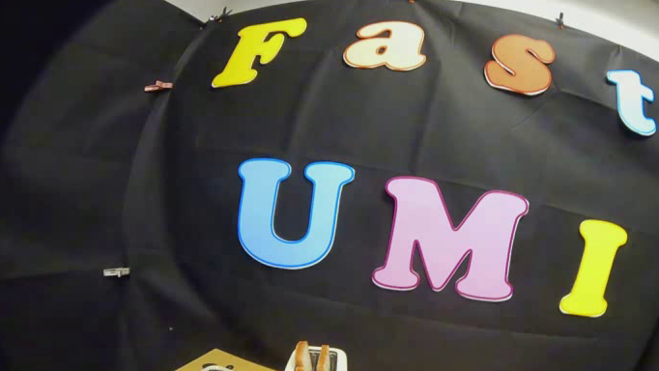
the spot at (202, 222) depth (from camera) - 84.0 cm
the spot at (429, 366) depth (from camera) - 61.8 cm
the spot at (568, 156) depth (from camera) - 60.6 cm
the spot at (567, 191) depth (from camera) - 59.4 cm
the spot at (222, 350) depth (from camera) - 78.3 cm
